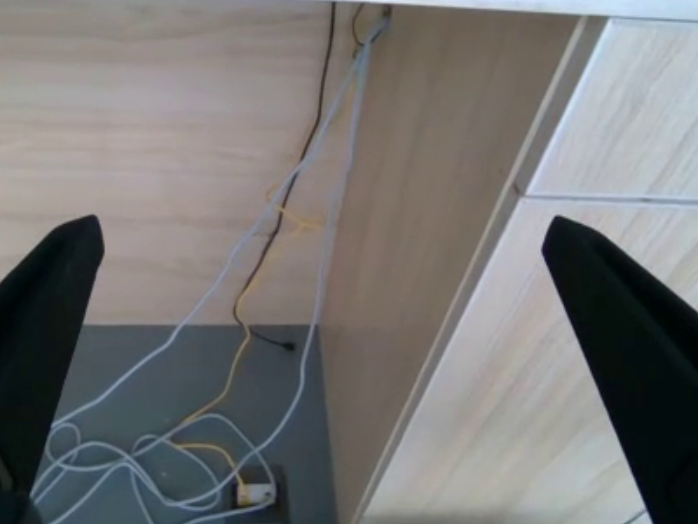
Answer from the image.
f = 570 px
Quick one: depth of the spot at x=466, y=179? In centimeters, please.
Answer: In this image, the depth of the spot at x=466, y=179 is roughly 51.3 cm.
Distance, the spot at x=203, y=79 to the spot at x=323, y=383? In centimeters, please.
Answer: The real-world distance between the spot at x=203, y=79 and the spot at x=323, y=383 is approximately 64.7 cm.
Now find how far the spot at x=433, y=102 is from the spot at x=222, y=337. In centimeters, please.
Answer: The straight-line distance between the spot at x=222, y=337 and the spot at x=433, y=102 is 80.0 cm.
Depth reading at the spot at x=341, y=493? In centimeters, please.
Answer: The spot at x=341, y=493 sits 101.5 cm from the camera.
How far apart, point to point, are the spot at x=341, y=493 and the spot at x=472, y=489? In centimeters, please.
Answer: The 3D distance between the spot at x=341, y=493 and the spot at x=472, y=489 comes to 28.2 cm.
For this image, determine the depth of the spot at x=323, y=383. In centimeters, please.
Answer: The distance from the camera to the spot at x=323, y=383 comes out to 120.4 cm.
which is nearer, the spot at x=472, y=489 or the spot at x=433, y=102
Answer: Of the two, the spot at x=472, y=489 and the spot at x=433, y=102, the one nearest the camera is the spot at x=433, y=102.
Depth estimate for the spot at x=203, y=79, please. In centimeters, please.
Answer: The distance between the lens and the spot at x=203, y=79 is 85.4 cm.
